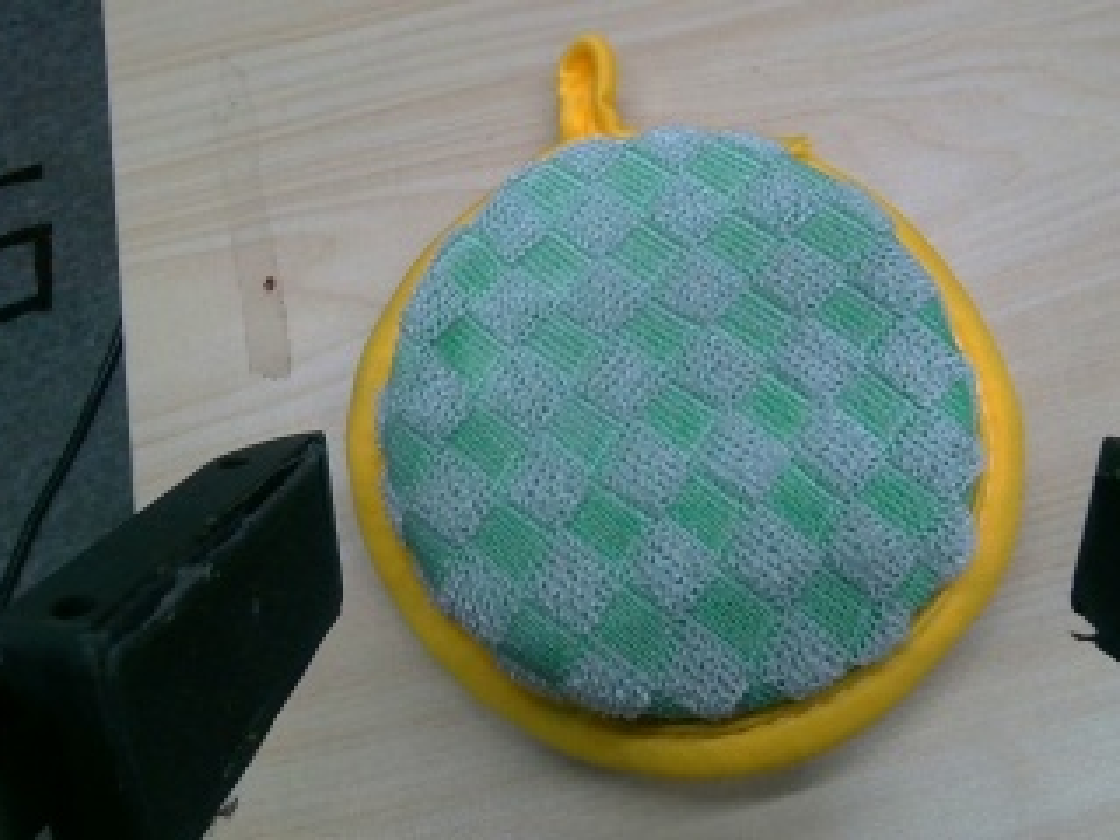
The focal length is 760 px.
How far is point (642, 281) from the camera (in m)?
0.13
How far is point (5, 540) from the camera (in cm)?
82.0
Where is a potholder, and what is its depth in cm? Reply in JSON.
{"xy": [684, 435], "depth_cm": 12.5}
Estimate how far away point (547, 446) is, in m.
0.12
